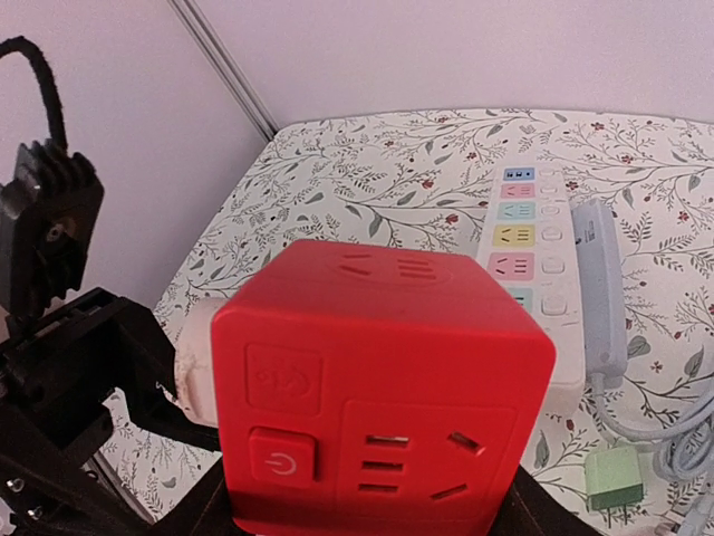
Given 9 cm, is pixel (560,325) nearer the camera than that? Reply YES or NO.
NO
which is deeper pixel (242,443) or pixel (215,38)
pixel (215,38)
Can you tell how far pixel (522,117) is from the camera, in cm?
about 48.8 cm
Where along the depth axis is pixel (607,518), counting from the camera, in cm?
about 20.1 cm
how far apart pixel (607,518) and pixel (242,443)
Answer in cm.
about 29.7 cm
Estimate, in the real 3D scene, the distance from pixel (216,180) to pixel (215,38). Answer in cm.
about 28.8 cm
